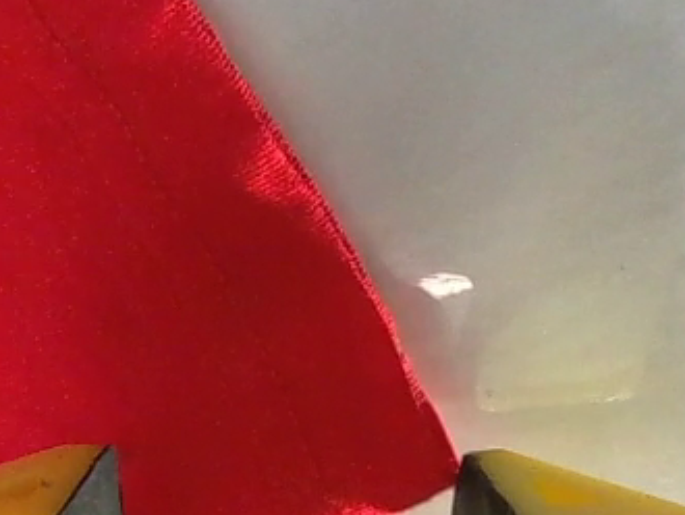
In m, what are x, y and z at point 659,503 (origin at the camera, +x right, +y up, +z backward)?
(0.030, -0.023, -0.081)

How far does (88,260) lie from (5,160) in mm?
15

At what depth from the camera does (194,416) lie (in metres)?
0.106

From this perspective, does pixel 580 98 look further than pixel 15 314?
No

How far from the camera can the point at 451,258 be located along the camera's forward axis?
0.091 m

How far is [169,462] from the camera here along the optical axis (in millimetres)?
109

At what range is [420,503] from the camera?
10.7 centimetres

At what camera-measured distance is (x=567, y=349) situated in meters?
0.096

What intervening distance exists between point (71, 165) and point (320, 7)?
0.034 m

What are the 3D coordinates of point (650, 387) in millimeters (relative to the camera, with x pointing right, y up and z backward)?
(35, -15, -97)

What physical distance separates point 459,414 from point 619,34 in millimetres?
49

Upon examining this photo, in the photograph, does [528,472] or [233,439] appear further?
[233,439]

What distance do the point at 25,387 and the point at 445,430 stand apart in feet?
0.181

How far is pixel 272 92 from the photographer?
8.4 cm

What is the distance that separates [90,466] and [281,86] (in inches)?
1.72

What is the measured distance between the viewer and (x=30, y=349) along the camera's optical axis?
0.104m

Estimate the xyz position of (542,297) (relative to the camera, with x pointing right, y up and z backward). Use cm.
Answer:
(2.2, -0.4, -9.3)

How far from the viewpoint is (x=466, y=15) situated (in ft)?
0.254

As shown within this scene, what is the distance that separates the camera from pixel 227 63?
0.270ft
